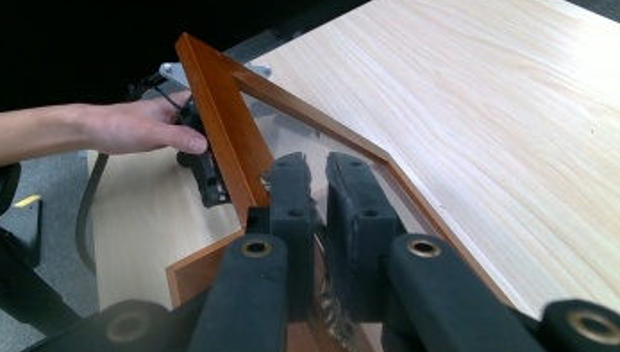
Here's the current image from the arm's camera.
What's the spatial distance between point 431,58 and point 6,88 in millimetres? Answer in a sentence. Answer: In the real scene, point 431,58 and point 6,88 are separated by 981 millimeters, point to point.
how far is it point 354,125 to point 408,36
Give it in millimetres. Answer in a sentence. Answer: The distance separating point 354,125 and point 408,36 is roughly 156 millimeters.
Give me the range from the camera to point 460,56. Give it in millimetres. Answer in a sentence. Answer: From the lens, point 460,56 is about 449 millimeters away.
Let me know the depth of point 592,218. Give it in millimetres. Answer in a sentence. Answer: The distance from the camera to point 592,218 is 314 millimeters.
I need to know: is point 431,58 nearer the camera than point 213,113 is? Yes or no? Answer: no
How far from the camera would you say point 354,125 is in millimetres? Answer in a sentence. Answer: The range from the camera to point 354,125 is 422 millimeters.
For point 408,36 and point 6,88, whose distance to the camera is larger? Answer in a sentence. Answer: For point 408,36 versus point 6,88, the deeper object is point 6,88.
